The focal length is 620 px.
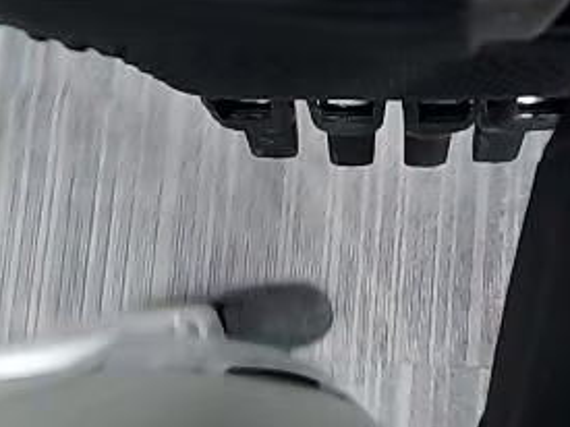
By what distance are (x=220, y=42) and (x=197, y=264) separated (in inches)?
21.40

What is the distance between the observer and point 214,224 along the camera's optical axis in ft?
1.998

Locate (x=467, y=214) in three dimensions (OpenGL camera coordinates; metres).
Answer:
(0.192, -0.001, -0.628)

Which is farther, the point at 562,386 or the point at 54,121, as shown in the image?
the point at 54,121

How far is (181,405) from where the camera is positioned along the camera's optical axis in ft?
0.287

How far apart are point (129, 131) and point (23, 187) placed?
10.4cm

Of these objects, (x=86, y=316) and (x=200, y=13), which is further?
(x=86, y=316)

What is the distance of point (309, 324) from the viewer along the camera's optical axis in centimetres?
60.6

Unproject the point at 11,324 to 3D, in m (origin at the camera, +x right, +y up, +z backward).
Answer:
(-0.239, -0.100, -0.591)

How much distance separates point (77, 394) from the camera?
9.1cm

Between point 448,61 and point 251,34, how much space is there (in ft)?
0.078

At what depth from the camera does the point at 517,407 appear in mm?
61

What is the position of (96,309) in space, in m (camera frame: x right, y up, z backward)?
(-0.169, -0.089, -0.596)

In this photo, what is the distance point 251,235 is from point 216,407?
524mm

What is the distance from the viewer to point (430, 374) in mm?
609

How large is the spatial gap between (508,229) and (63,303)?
0.443 m

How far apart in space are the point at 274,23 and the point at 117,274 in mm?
563

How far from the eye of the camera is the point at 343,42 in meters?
0.066

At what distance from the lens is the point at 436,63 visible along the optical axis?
7.4 cm

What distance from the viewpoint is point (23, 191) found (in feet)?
1.975
